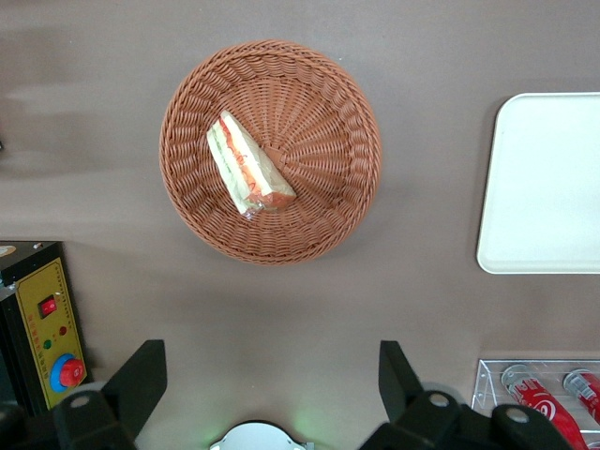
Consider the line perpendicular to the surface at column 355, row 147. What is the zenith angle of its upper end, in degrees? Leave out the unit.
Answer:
46
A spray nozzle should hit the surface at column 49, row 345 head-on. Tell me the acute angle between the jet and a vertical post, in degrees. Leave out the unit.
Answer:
88
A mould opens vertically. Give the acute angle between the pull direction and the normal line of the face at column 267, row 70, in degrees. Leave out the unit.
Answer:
53
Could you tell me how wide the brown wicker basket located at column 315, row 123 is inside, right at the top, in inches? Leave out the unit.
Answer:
10.8
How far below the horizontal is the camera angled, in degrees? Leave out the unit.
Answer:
73
